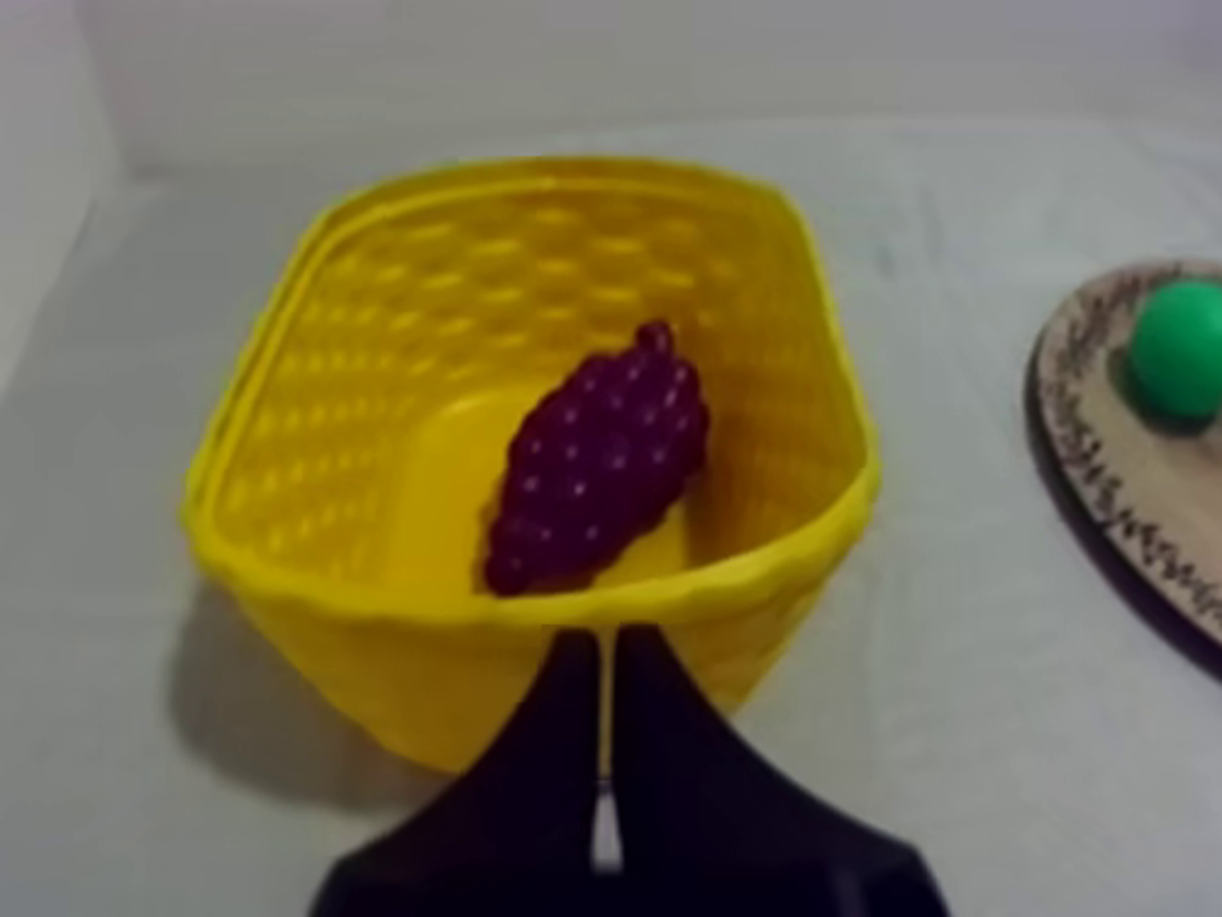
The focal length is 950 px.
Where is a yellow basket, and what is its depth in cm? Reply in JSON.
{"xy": [259, 425], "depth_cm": 29.7}
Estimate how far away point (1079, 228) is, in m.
0.54
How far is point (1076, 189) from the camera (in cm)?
57.9
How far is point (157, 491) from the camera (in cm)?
41.8
